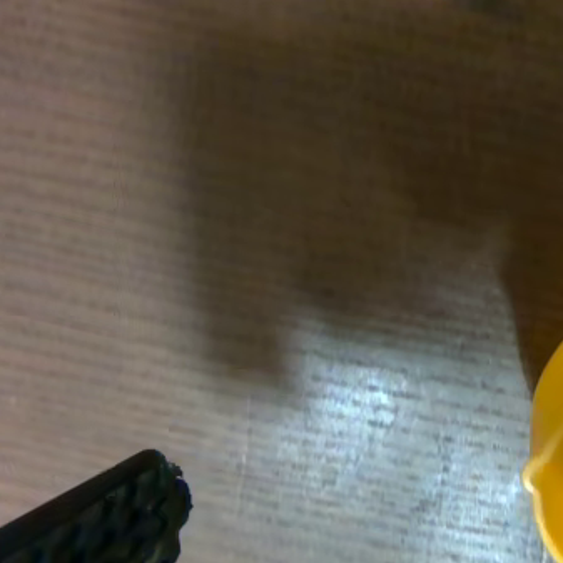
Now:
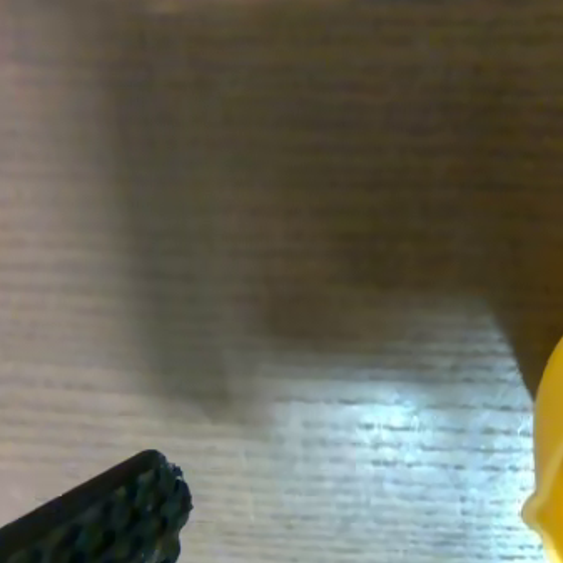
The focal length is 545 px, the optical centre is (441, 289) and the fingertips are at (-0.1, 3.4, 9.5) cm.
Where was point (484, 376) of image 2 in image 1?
[488, 359]
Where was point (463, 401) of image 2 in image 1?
[465, 379]
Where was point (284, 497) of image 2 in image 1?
[280, 443]
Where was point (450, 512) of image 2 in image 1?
[431, 479]
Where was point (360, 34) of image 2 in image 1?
[445, 35]
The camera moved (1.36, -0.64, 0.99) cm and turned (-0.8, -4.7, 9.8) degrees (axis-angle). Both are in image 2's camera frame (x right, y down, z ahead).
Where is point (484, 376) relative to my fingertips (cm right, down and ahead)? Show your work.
Same point in image 1: (488, 359)
Lens distortion: small
With the camera's turn undone = (488, 359) rotated by (0.8, 4.7, -9.8) degrees = (544, 339)
Shift in x = 544 - 484 = 60 px
Pixels from centre = 544 - 441 = 103 px
Depth = (focal length * move right - pixels from centre * move ahead) / shift = (545 * 1.36 - 103 * 0.99) / 60 = (741.2 - 101.97) / 60 = 639.23 / 60 = 10.7 cm
Right of the camera = (x - centre x) * depth / focal length = (484 - 441) * 10.7 / 545 = 0.8 cm
Down from the camera = (y - centre y) * depth / focal length = (376 - 289) * 10.7 / 545 = 1.7 cm
From the fingertips = (right, down, depth) - fingertips = (0.8, 1.7, 10.7) - (-0.1, 3.4, 9.5) = (0.9, -1.7, 1.2) cm
Between the fingers? no
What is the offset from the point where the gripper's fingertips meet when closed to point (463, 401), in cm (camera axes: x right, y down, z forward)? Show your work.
Same point in image 1: (465, 379)
Lens distortion: small
With the camera's turn undone = (465, 379) rotated by (0.8, 4.7, -9.8) degrees = (524, 363)
Shift in x = 524 - 463 = 61 px
Pixels from centre = 524 - 441 = 83 px
Depth = (focal length * move right - pixels from centre * move ahead) / shift = (545 * 1.36 - 83 * 0.99) / 61 = (741.2 - 82.17) / 61 = 659.03 / 61 = 10.8 cm
Right of the camera = (x - centre x) * depth / focal length = (463 - 441) * 10.8 / 545 = 0.4 cm
Down from the camera = (y - centre y) * depth / focal length = (401 - 289) * 10.8 / 545 = 2.2 cm
From the fingertips = (right, down, depth) - fingertips = (0.4, 2.2, 10.8) - (-0.1, 3.4, 9.5) = (0.5, -1.2, 1.3) cm
Between the fingers? no
